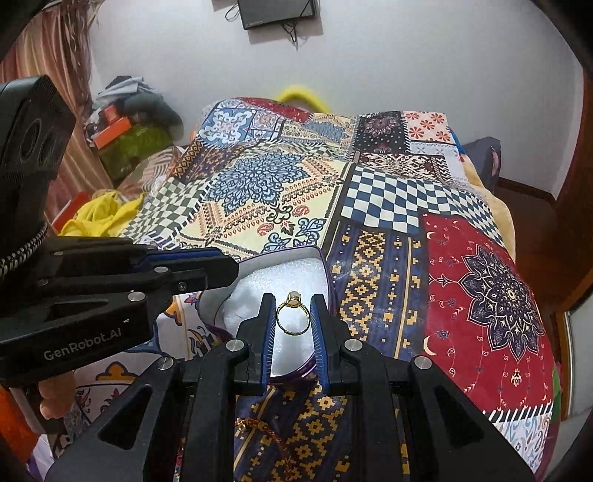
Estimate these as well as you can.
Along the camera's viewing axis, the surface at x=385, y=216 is 0.22m out.
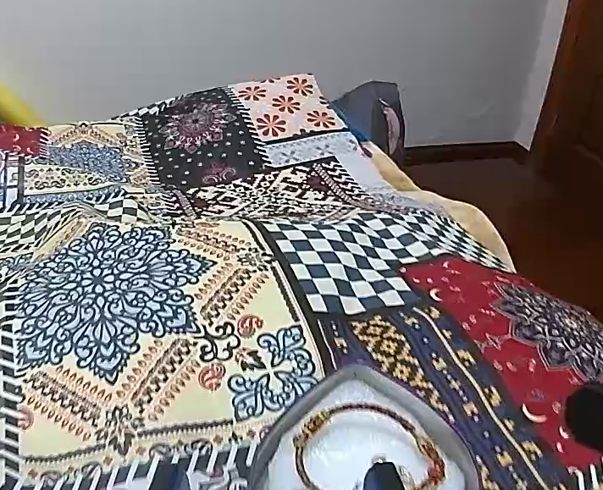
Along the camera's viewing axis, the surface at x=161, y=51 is 1.31m out.
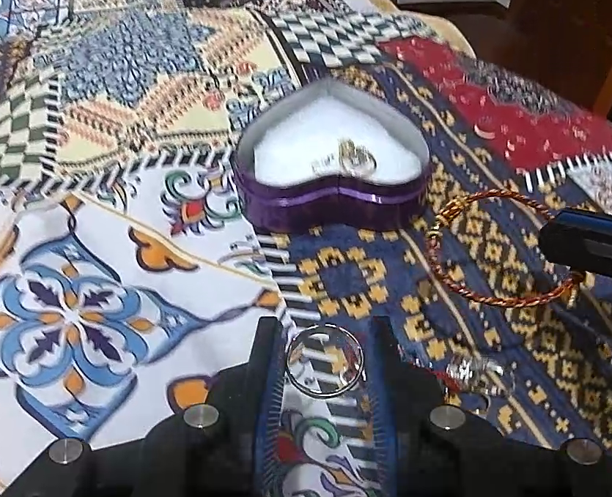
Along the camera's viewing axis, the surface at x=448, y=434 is 0.07m out.
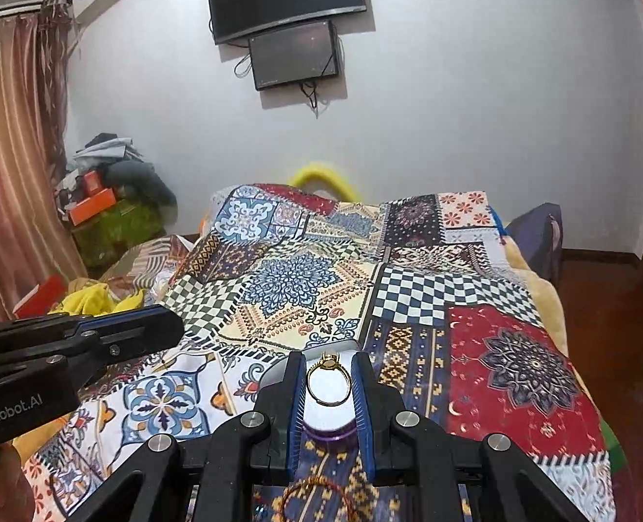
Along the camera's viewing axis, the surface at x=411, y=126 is 1.25m out.
